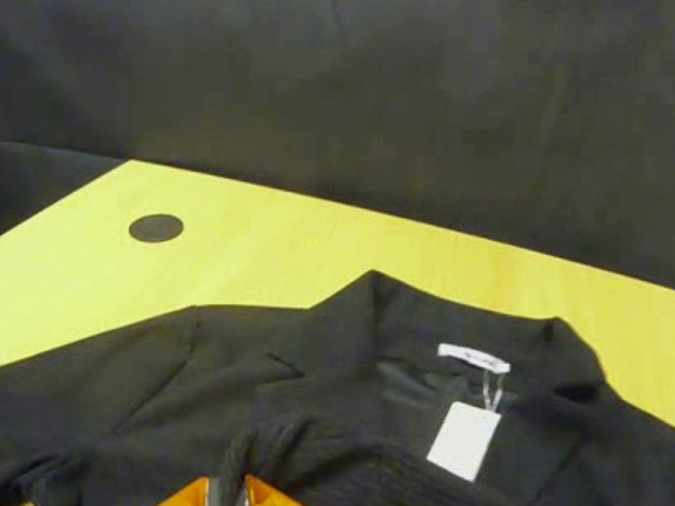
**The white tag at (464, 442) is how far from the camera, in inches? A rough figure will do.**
Depth: 13in.

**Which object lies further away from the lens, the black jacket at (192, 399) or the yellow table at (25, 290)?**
The yellow table, by depth.

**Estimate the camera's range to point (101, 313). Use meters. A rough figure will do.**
About 0.41m.

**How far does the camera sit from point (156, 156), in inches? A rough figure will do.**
28in from the camera.

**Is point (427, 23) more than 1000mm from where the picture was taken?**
no

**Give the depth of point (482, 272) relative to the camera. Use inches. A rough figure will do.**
It's about 21in away.

